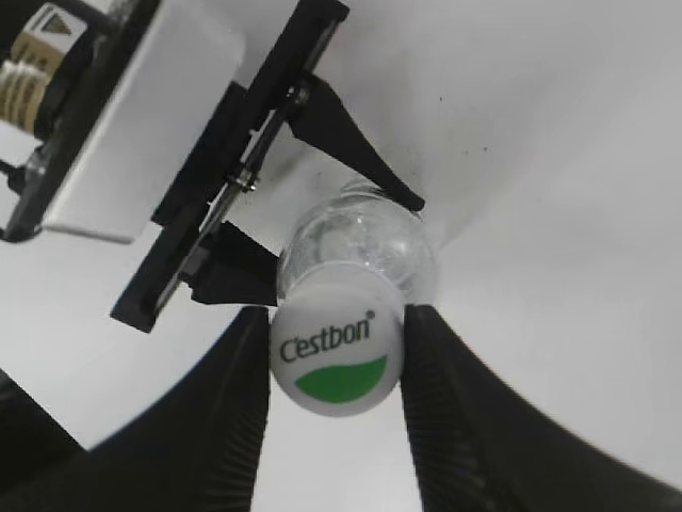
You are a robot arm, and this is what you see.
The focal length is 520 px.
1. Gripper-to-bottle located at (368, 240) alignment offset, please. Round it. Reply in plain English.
1 cm right and 1 cm up in the gripper's own frame.
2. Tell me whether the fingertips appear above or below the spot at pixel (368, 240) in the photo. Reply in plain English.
The fingertips appear below the spot at pixel (368, 240) in the photo.
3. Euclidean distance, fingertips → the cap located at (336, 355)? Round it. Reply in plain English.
It measures 1 cm.
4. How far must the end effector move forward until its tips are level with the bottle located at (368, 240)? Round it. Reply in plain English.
Approximately 3 cm.
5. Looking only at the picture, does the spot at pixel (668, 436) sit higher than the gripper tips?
No.
